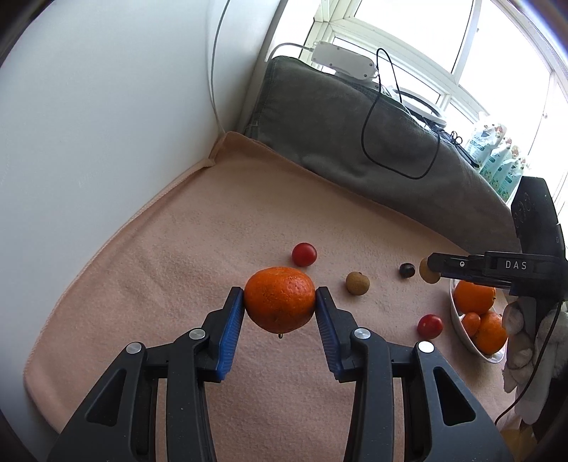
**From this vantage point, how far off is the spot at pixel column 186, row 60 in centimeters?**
About 14.4 centimeters.

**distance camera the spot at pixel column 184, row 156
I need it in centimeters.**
The camera is 24.8 centimeters from the spot at pixel column 184, row 156.

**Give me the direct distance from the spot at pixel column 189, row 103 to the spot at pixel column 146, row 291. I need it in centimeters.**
It's about 19.8 centimeters.

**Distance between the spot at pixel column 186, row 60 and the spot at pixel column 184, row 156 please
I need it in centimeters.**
Around 12.8 centimeters, point to point.

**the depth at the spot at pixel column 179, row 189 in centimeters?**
About 25.3 centimeters from the camera.

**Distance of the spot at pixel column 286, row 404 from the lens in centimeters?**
Approximately 11.9 centimeters.

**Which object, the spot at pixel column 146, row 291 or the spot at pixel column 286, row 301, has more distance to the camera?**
The spot at pixel column 146, row 291 is further.

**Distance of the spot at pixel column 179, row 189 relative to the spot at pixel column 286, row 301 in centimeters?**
Best guess: 21.9 centimeters.

